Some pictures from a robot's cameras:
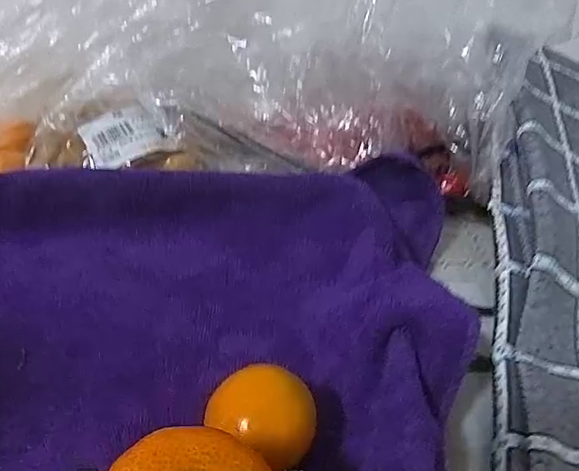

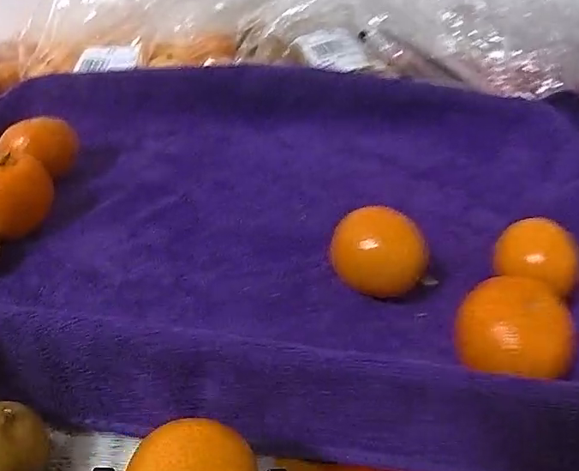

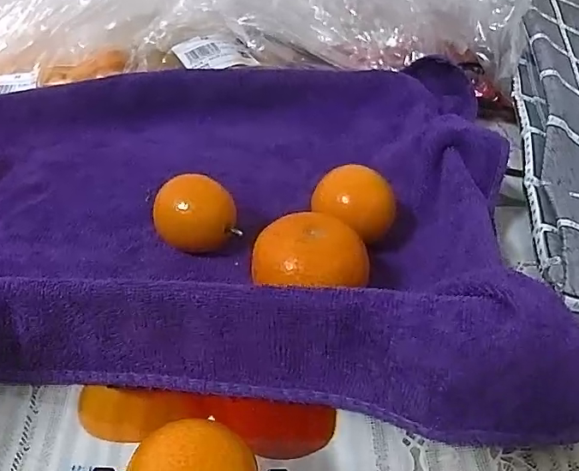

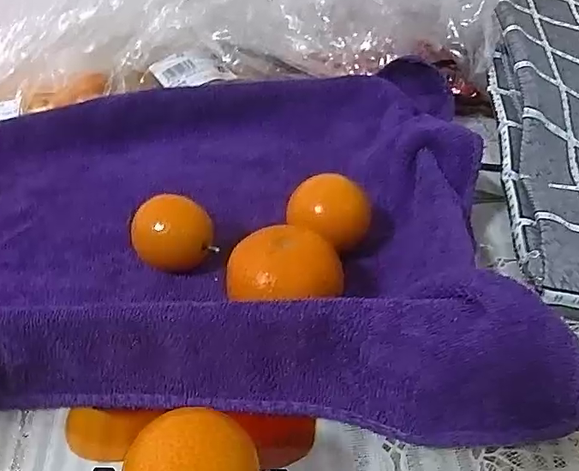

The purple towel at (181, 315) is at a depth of 0.146 m.
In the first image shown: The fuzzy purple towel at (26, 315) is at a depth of 0.207 m.
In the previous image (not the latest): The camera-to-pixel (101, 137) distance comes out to 0.315 m.
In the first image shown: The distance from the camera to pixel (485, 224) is 0.301 m.
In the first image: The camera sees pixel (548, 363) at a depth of 0.183 m.
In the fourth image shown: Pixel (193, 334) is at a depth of 0.146 m.
